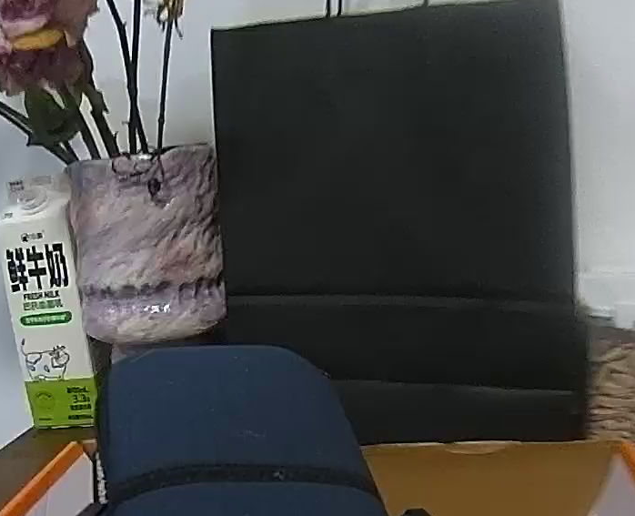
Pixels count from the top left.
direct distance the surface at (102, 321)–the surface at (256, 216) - 15.2 centimetres.
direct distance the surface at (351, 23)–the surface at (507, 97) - 11.8 centimetres.
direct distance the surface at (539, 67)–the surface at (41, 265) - 43.3 centimetres.
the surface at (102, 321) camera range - 51.7 centimetres.
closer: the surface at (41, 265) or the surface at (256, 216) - The surface at (256, 216).
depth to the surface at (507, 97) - 41.8 centimetres.
